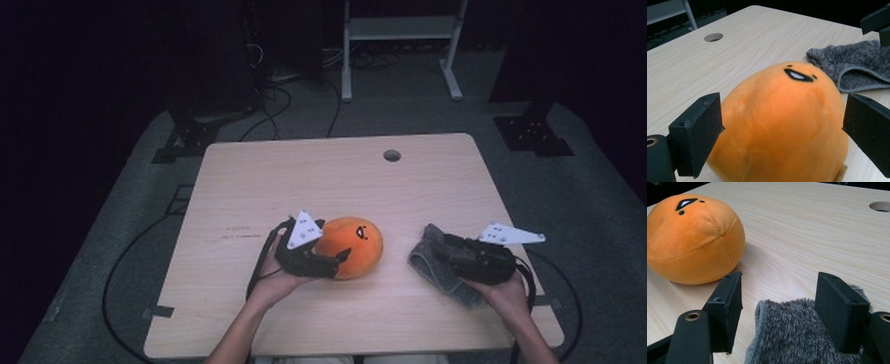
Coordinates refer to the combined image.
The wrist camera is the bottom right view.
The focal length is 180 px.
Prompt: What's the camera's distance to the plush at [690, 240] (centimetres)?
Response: I'd say 18.0 centimetres.

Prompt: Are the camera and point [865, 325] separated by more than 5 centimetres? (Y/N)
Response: Y

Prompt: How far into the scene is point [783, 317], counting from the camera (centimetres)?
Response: It's about 14.5 centimetres away.

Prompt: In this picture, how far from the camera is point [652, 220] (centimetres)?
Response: 19.4 centimetres, roughly.

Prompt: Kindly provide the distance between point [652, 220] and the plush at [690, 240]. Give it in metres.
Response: About 0.057 metres.

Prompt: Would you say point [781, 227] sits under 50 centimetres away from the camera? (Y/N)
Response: Y

